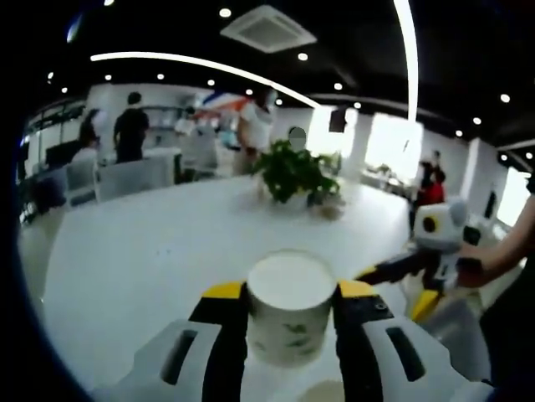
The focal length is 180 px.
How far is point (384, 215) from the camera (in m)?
1.012
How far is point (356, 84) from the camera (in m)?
3.437
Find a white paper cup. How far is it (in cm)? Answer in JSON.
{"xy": [290, 284], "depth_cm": 9.2}
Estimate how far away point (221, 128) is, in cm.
468.5
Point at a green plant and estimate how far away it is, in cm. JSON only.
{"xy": [290, 172], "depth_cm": 68.1}
